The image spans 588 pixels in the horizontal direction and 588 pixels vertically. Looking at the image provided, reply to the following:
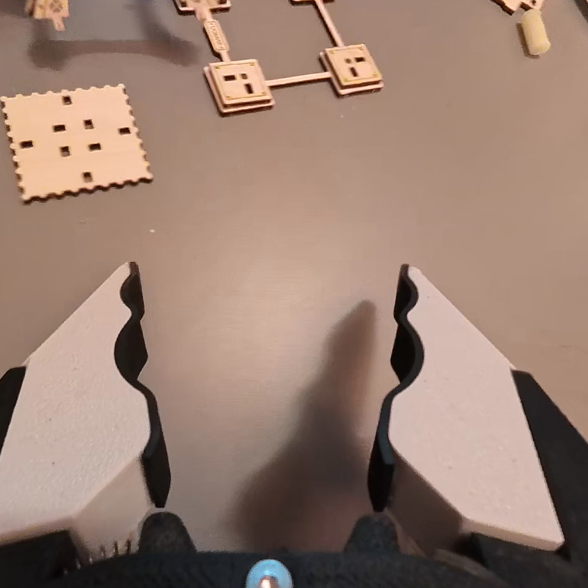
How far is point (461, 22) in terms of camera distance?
24.3cm

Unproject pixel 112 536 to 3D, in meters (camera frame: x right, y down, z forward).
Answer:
(-0.030, 0.040, 0.066)

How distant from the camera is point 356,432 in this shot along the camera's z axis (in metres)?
0.152

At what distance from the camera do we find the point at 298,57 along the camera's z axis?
0.203 meters

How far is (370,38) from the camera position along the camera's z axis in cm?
22.0

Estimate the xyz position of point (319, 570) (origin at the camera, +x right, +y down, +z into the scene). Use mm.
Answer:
(3, 34, 51)

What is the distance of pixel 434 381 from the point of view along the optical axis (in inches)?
3.39

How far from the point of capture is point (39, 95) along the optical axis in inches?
6.24

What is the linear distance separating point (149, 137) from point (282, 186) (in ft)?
0.192

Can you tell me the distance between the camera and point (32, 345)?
5.20 inches

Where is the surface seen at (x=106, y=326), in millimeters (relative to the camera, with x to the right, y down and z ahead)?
(-45, 8, 96)

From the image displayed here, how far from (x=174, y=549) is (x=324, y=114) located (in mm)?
186

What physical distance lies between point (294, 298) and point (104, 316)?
0.078 metres

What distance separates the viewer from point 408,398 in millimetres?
81

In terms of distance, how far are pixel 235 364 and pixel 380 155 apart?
119 mm

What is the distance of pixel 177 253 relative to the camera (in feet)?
0.510

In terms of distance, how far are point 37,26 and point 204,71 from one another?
7.2 cm
